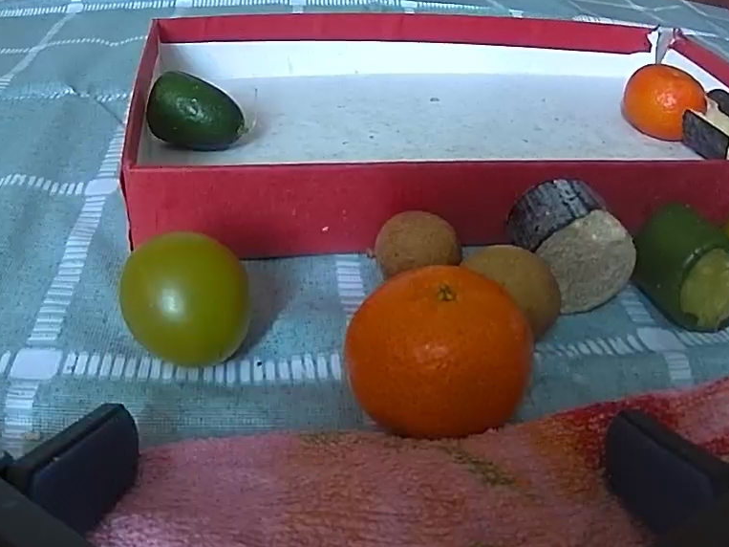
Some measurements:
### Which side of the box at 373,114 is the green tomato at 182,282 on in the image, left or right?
left

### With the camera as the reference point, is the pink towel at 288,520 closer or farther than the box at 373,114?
closer

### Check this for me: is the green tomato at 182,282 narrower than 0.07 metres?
yes

